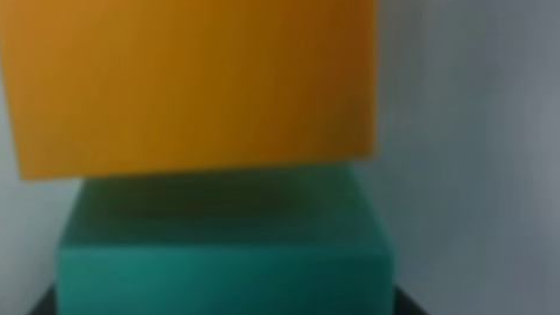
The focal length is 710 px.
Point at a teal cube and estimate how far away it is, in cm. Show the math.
Position in the image: (220, 288)
Edges: (58, 285), (392, 285)
Span in pixels = 392 - 58 = 334 px
Physical span ~ 4.2 cm
Depth = focal length * physical span / span in pixels = 710 * 4.2 / 334 = 8.9 cm
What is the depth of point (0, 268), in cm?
12.1
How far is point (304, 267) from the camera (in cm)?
9.0
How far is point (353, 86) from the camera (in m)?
0.081
